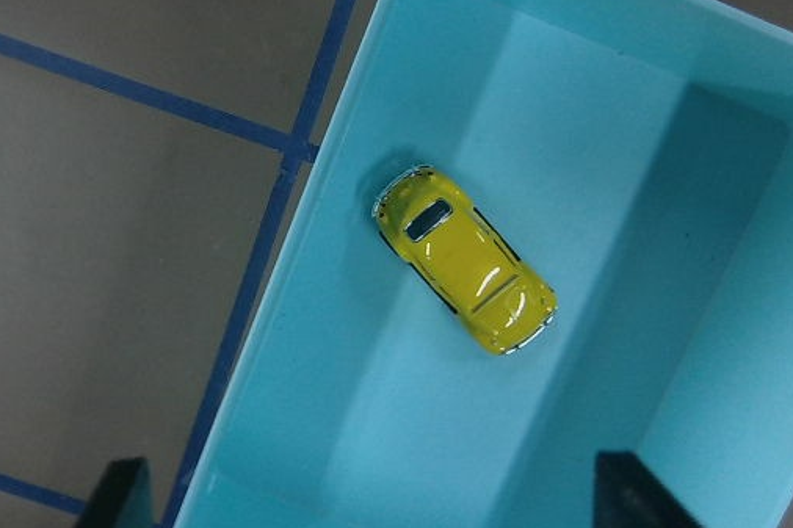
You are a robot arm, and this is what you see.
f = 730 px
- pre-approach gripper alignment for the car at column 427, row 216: 4.3 cm to the right, 3.1 cm up
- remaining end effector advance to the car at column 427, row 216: 20.3 cm
